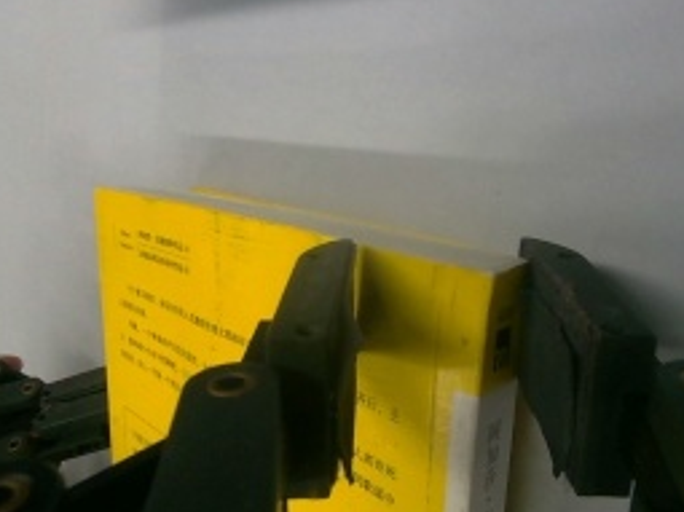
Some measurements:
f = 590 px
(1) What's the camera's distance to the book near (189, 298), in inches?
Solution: It's 6.5 inches away.
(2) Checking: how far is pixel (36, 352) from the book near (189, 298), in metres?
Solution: approx 0.232 metres
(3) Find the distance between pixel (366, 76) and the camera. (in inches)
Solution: Pixel (366, 76) sits about 5.9 inches away.
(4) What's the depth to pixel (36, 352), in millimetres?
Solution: Estimated at 350 millimetres.
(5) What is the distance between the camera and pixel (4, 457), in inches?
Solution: It's about 8.5 inches away.
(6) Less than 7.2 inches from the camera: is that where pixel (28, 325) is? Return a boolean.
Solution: False
